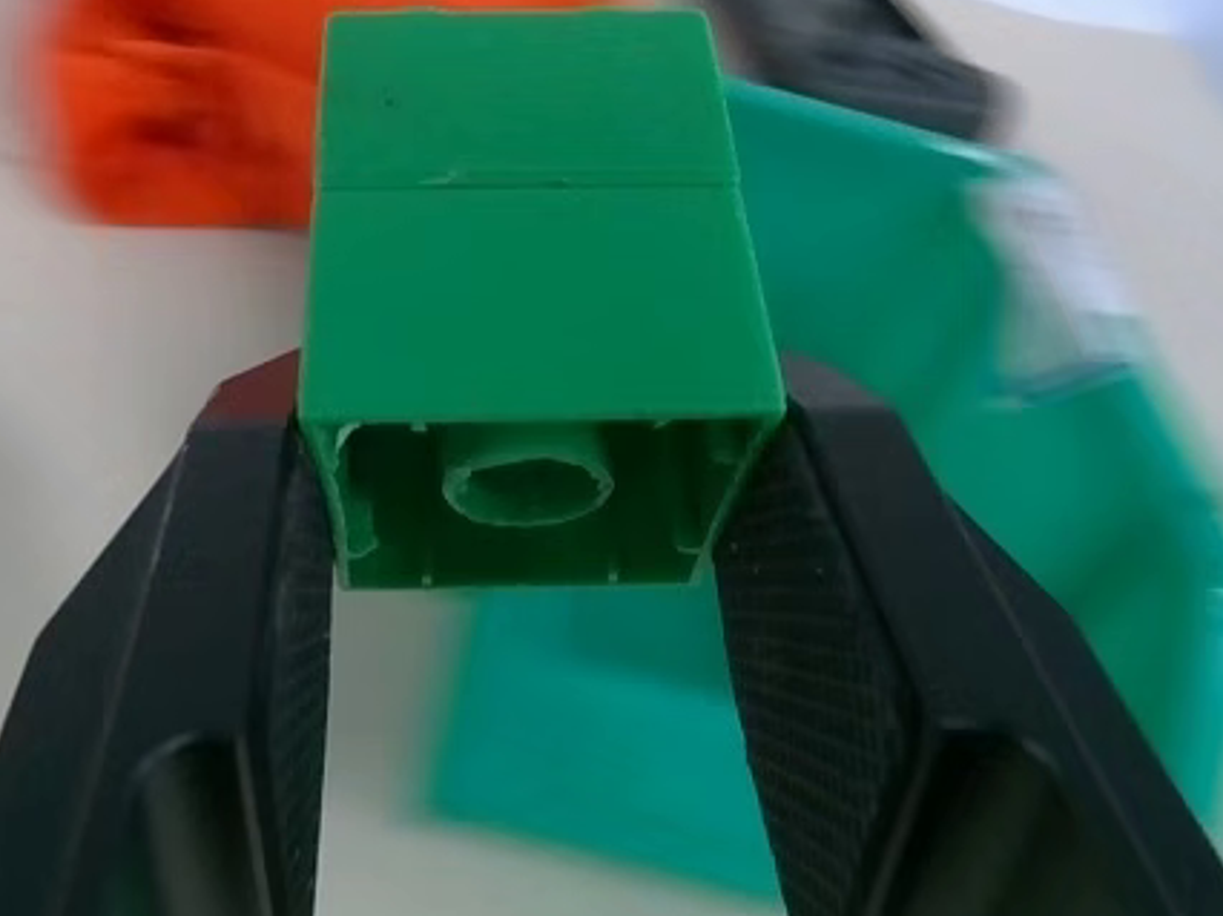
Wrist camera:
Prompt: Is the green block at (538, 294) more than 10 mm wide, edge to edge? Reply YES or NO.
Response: YES

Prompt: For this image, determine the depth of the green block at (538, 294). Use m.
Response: I'd estimate 0.082 m.

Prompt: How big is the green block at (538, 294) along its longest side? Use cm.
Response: 4.9 cm.

